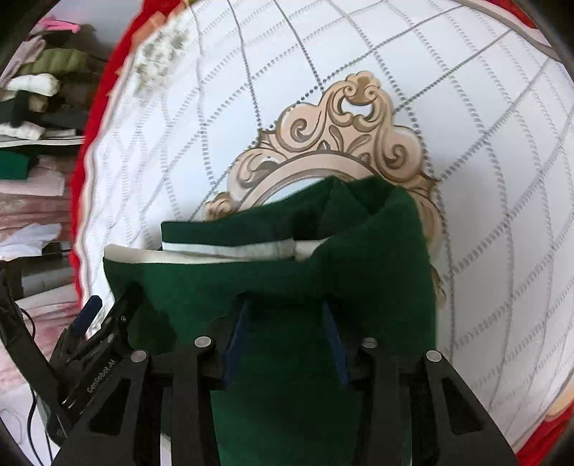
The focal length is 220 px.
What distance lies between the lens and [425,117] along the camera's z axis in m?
0.079

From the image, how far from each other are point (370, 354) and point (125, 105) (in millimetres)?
314

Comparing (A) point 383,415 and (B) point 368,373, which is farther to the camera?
(B) point 368,373

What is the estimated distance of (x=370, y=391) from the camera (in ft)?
0.176

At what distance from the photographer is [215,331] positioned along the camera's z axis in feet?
0.267

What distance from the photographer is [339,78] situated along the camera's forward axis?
91 mm

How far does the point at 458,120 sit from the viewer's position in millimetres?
72

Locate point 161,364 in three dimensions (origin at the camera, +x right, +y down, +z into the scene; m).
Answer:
(-0.044, 0.043, 0.062)

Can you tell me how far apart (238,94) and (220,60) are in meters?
0.045

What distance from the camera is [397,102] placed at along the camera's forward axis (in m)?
0.083

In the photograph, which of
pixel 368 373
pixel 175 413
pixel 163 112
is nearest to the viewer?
pixel 175 413

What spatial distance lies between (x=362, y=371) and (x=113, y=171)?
27.0 cm

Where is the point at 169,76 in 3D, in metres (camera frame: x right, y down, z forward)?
(-0.105, -0.153, 0.138)

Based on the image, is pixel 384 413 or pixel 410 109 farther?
pixel 410 109

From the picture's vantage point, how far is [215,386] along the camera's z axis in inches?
2.35

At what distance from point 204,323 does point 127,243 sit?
119 mm

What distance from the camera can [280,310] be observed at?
0.369 feet

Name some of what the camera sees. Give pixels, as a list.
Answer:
- beige scroll emblem [344,132]
- green garment [376,251]
- white quilted bedcover [484,161]
